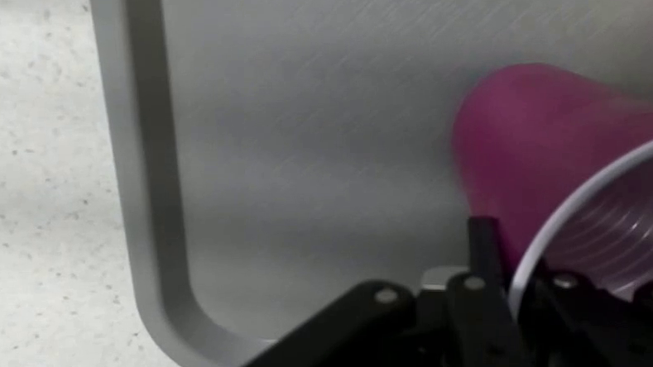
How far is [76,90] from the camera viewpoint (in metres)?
0.253

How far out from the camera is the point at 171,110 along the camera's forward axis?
25.1 cm

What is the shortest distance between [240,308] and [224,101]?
0.104 meters

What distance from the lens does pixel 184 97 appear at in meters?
0.250

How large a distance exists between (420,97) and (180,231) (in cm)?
12.2

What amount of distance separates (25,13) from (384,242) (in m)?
0.170

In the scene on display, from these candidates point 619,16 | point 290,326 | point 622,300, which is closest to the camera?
point 622,300

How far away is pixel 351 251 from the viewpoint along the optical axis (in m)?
0.282

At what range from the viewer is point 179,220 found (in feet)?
0.903

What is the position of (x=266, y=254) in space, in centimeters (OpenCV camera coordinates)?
(-2.7, 3.3, 28.4)

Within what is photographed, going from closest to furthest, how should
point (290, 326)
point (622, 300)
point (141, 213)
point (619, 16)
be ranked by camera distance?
point (622, 300)
point (619, 16)
point (141, 213)
point (290, 326)

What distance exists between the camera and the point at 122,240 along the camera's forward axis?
0.283 meters

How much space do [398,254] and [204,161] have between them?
0.098 m

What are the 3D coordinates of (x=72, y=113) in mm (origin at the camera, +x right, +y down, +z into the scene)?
(-102, -28, 257)

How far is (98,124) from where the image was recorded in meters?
0.260

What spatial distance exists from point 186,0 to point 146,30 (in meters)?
0.019

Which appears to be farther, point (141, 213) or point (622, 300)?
point (141, 213)

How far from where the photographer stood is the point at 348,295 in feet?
0.399

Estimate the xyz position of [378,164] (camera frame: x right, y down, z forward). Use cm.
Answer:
(2.3, -0.8, 26.2)

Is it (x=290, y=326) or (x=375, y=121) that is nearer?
(x=375, y=121)

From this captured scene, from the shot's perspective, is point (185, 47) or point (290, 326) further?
point (290, 326)

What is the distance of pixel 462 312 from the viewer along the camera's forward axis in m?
0.114

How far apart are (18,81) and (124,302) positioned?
0.111 metres
